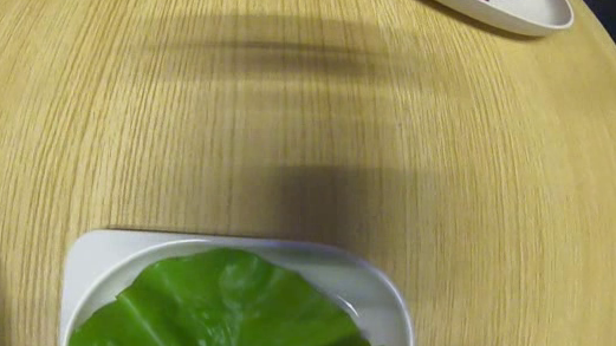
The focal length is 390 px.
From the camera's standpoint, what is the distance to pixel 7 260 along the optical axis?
0.133 metres

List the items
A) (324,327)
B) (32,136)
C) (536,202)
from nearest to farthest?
(324,327) → (32,136) → (536,202)

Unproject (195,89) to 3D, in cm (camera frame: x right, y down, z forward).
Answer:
(-5.1, -4.7, 17.6)

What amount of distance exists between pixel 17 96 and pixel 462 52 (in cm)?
24.9

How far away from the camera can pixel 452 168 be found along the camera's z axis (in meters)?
0.183

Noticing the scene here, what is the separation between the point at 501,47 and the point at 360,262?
18.7cm

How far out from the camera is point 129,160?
6.28 inches

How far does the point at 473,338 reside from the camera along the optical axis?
157 millimetres

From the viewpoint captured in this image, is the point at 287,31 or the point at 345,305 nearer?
the point at 345,305

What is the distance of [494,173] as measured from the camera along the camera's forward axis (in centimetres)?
18.7

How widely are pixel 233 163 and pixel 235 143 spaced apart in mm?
11

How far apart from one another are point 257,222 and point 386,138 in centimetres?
7.6

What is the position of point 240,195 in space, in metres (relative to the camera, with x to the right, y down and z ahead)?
(-0.028, 0.011, 0.163)

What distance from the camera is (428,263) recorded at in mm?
166

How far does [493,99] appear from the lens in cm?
20.2

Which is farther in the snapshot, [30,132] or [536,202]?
[536,202]

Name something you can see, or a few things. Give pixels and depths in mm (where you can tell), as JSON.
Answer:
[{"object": "meat plate", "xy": [531, 10]}, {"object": "white tray", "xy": [389, 302], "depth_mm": 148}, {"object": "table", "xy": [271, 115], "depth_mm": 177}]

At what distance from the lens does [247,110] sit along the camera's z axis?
0.577 feet
